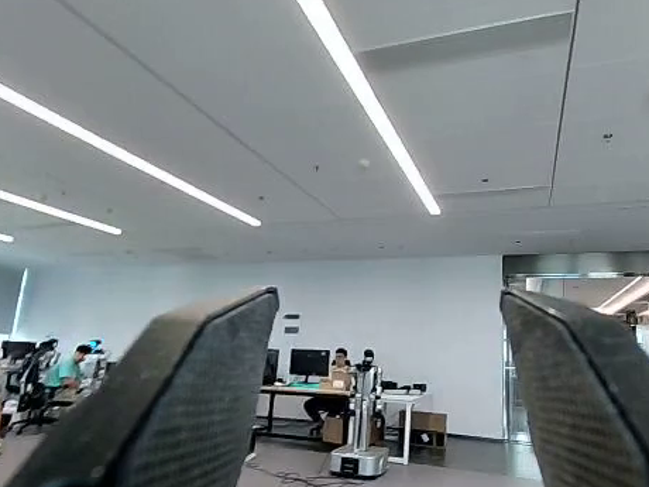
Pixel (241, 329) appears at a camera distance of 8.2 centimetres.
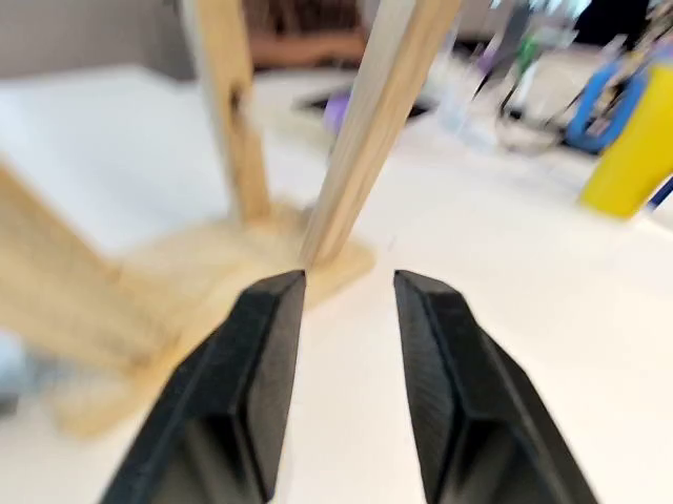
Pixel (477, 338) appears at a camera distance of 6.3 centimetres.
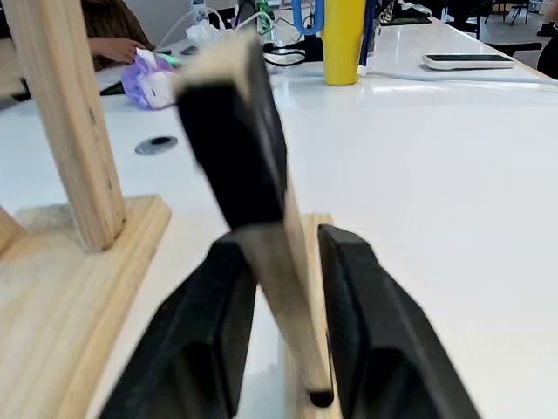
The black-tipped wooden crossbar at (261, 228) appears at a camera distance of 6.0 centimetres.
